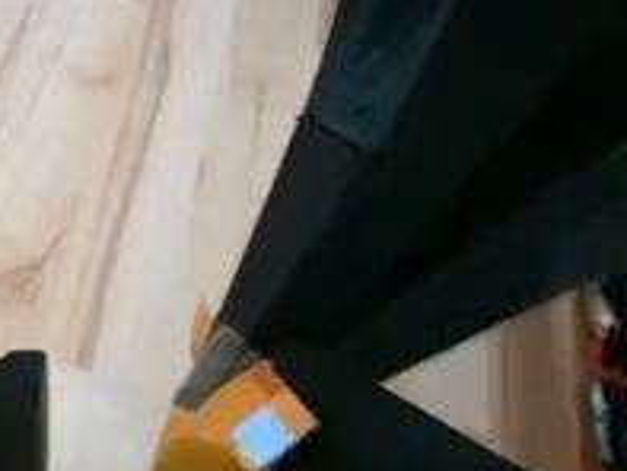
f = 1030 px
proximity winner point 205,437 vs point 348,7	point 205,437
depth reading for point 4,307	14.5 in
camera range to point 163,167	17.5 in
